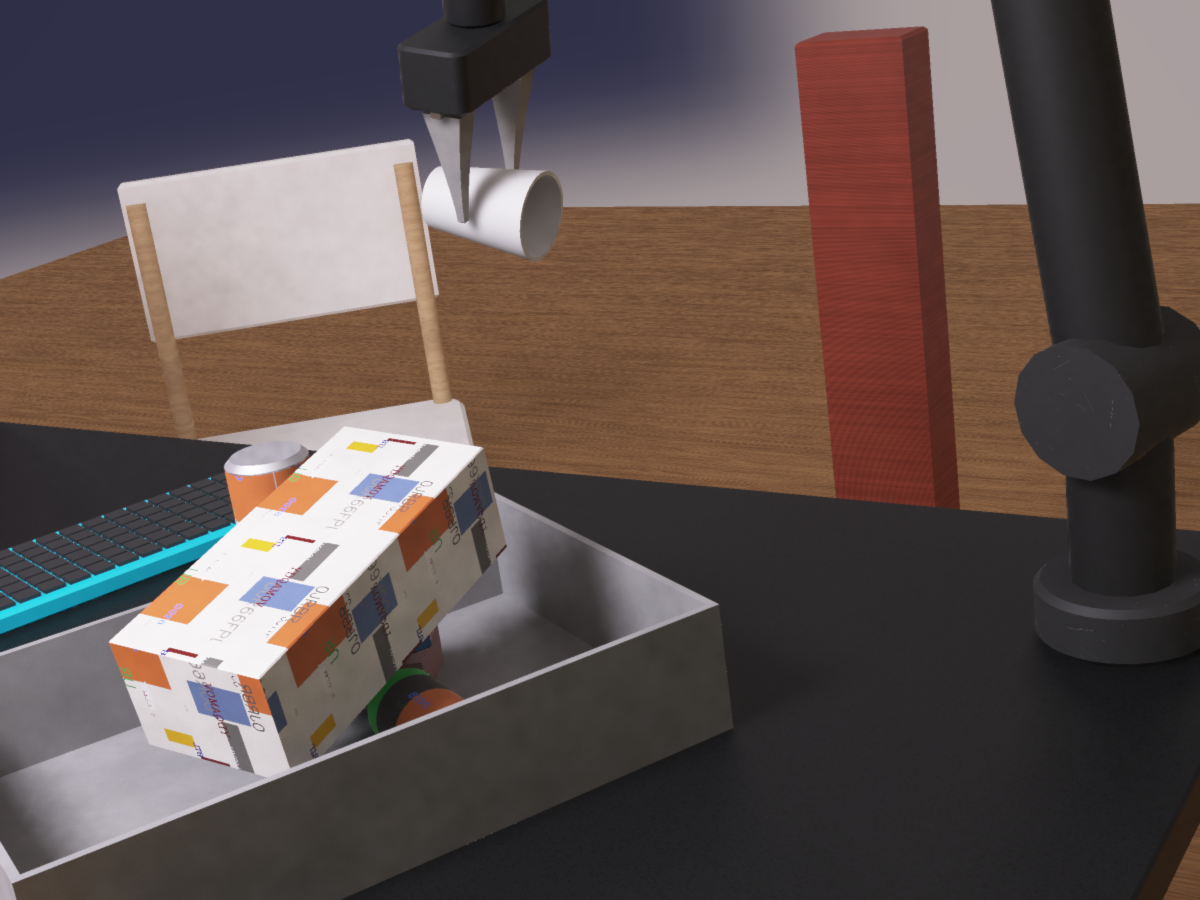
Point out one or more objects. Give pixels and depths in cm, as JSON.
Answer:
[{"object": "cup", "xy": [500, 209], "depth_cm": 127.6}]

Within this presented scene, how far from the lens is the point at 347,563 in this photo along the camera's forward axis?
893 millimetres

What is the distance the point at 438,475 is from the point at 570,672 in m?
0.136

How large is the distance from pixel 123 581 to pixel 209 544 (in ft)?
0.233

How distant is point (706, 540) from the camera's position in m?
1.217

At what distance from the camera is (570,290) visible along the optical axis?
5.057 metres

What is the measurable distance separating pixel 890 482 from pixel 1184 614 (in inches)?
47.70

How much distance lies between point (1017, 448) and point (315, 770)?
2746 mm

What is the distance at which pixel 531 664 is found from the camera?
41.81 inches

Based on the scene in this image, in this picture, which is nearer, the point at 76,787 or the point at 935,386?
the point at 76,787

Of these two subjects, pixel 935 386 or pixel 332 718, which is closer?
pixel 332 718

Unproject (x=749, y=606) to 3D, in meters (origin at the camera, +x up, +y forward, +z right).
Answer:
(-0.099, 1.106, 0.095)

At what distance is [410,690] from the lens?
951 millimetres

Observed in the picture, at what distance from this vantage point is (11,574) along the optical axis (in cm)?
129.2

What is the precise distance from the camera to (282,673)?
0.838 metres

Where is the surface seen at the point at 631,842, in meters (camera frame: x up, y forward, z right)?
(-0.194, 0.866, 0.016)

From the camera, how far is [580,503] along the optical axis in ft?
4.318

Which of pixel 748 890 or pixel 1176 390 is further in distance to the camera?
pixel 1176 390
